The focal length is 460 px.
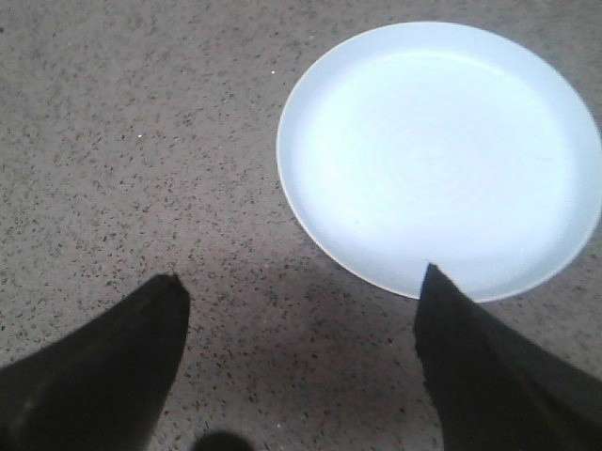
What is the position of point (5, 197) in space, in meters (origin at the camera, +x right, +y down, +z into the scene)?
(-0.194, -0.005, 0.304)

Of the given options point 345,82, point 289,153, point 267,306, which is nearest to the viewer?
point 267,306

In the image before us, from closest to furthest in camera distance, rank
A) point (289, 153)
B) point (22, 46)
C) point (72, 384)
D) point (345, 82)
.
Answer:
point (72, 384) → point (289, 153) → point (345, 82) → point (22, 46)

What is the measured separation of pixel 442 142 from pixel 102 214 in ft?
0.722

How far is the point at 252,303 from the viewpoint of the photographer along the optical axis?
26.1 cm

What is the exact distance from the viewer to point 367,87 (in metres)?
0.314

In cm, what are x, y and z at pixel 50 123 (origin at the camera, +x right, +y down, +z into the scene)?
(-17.7, -5.7, 32.7)

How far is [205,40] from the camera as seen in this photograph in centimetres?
34.7

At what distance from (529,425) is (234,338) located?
0.200 m

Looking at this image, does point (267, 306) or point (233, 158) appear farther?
point (233, 158)

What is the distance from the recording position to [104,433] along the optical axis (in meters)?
0.081

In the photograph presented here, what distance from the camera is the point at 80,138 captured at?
319 mm

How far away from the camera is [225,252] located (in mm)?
275

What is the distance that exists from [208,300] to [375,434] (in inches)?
4.44

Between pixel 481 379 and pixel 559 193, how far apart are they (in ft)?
0.736

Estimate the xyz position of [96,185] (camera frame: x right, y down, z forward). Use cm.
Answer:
(-13.4, -1.2, 30.2)

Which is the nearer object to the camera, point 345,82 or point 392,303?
point 392,303

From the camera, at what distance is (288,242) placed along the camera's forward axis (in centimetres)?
27.5

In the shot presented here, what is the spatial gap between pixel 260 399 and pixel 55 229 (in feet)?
0.544

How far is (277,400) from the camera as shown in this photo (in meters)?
0.239

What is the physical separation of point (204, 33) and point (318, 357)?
250 millimetres

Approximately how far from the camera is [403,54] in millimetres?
321

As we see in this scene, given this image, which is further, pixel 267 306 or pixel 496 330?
pixel 267 306
